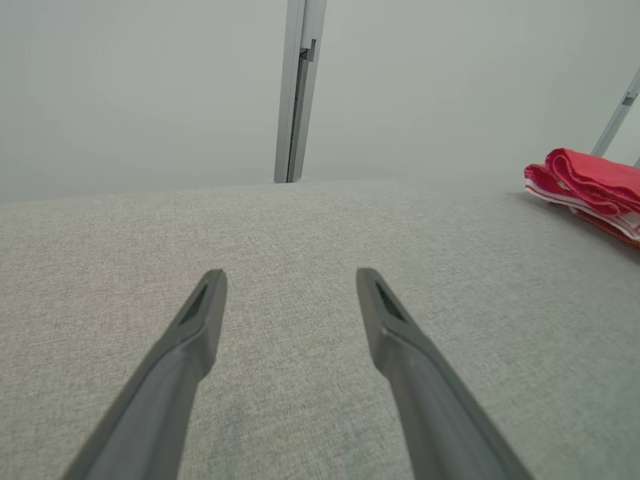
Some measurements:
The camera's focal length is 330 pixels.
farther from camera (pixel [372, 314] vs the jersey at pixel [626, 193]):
the jersey at pixel [626, 193]
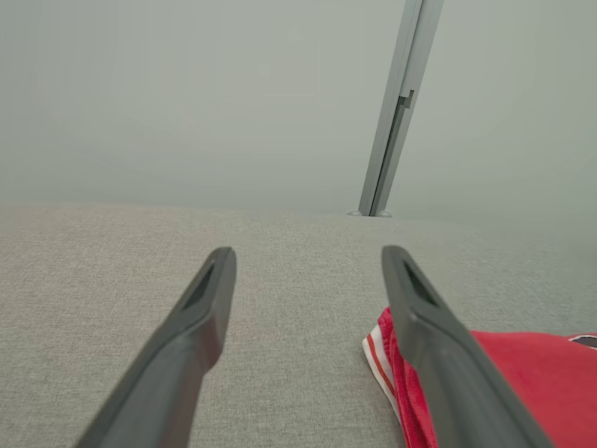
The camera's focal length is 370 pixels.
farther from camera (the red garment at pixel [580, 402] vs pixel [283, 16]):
pixel [283, 16]
